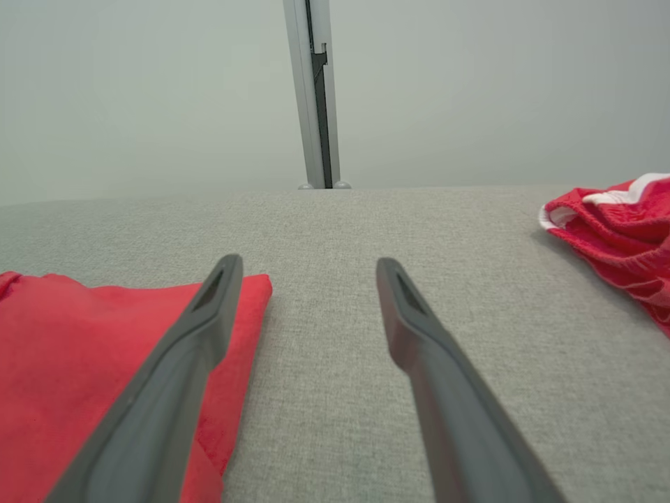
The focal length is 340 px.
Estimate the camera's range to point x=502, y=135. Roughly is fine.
Roughly 64 centimetres.
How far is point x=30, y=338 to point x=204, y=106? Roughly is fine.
Roughly 59 centimetres.
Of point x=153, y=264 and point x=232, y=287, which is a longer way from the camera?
Point x=153, y=264.
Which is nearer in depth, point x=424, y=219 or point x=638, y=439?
Point x=638, y=439.
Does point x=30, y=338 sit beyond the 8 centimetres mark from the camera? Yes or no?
Yes.
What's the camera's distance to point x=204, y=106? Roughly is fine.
Roughly 65 centimetres.
